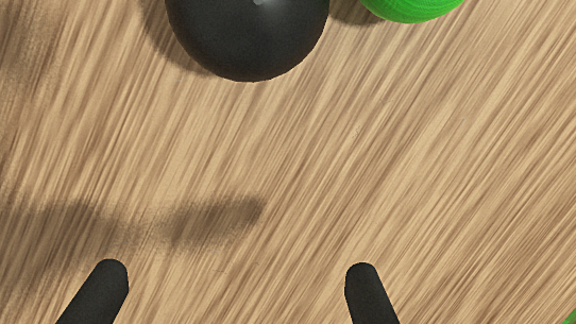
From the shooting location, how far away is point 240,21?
156mm

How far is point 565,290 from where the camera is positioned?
35.0 centimetres

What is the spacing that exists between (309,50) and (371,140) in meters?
0.099

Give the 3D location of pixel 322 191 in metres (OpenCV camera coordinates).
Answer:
(0.023, 0.020, 0.272)

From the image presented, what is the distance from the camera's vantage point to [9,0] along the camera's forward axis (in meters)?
0.200

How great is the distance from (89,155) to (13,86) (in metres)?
0.052

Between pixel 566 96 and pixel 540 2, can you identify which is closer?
pixel 540 2

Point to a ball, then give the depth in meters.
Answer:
[248,23], 0.157 meters

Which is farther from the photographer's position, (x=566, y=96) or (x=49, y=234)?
(x=566, y=96)

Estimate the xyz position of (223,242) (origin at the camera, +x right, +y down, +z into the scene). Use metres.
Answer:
(-0.043, 0.054, 0.272)

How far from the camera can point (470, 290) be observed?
0.330 meters

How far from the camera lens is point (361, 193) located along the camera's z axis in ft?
0.914

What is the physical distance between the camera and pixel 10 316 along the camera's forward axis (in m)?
0.262

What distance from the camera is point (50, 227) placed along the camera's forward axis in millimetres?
246

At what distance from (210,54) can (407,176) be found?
0.546 feet

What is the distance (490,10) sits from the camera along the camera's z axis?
24.9cm

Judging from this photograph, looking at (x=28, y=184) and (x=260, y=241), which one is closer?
(x=28, y=184)

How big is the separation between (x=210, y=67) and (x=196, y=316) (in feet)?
0.623
